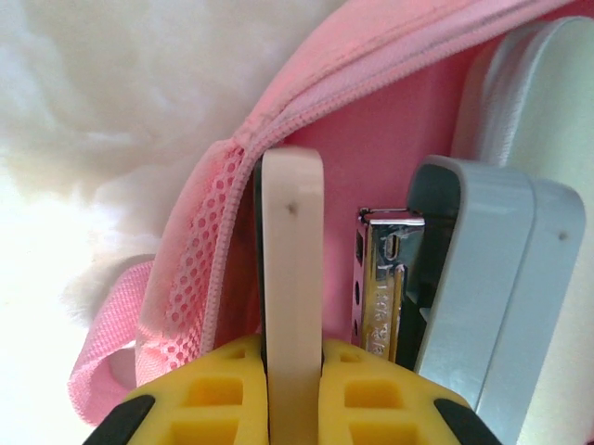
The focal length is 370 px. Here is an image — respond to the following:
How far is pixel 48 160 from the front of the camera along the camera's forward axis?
0.119 m

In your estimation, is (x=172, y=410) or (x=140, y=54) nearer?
(x=172, y=410)

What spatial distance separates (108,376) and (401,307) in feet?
0.364

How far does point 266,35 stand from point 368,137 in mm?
54

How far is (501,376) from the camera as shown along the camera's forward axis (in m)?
0.096

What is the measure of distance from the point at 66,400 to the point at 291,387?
0.113m

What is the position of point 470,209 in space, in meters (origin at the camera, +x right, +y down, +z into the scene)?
(0.044, -0.004, 0.088)

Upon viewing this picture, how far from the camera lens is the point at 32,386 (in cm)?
13.4

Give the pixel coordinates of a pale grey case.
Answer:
[543, 120]

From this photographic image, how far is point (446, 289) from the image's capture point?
9.1 cm

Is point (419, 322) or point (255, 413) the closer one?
point (255, 413)

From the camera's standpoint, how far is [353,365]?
0.076m

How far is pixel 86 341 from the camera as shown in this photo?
12.9 cm

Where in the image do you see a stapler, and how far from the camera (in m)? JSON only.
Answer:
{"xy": [382, 278], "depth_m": 0.102}

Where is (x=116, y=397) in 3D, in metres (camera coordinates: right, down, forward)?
(-0.067, 0.066, 0.138)

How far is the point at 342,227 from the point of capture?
0.490ft

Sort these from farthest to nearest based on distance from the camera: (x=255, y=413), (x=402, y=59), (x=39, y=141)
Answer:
(x=39, y=141) > (x=402, y=59) > (x=255, y=413)

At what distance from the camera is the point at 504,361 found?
9.5 cm
